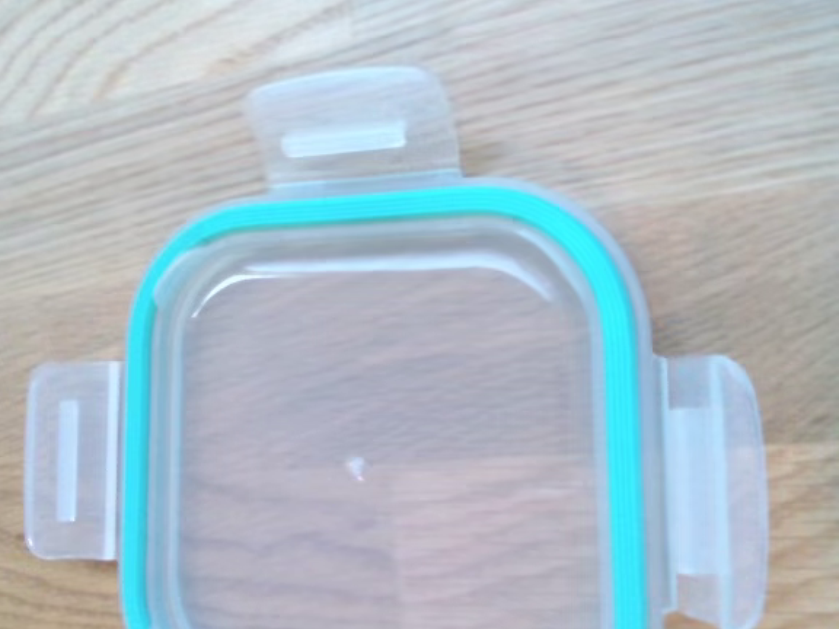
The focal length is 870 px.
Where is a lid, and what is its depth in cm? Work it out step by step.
Position in the image: (394, 385)
Edge pixels: (128, 355), (651, 355)
Span in pixels = 651 − 128 = 523 px
Physical span ≈ 12.5 cm
Depth = focal length × physical span ÷ span in pixels = 870 × 12.5 ÷ 523 = 20.8 cm
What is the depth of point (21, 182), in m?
0.250
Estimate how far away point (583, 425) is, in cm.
18.6
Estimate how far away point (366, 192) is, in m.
0.201
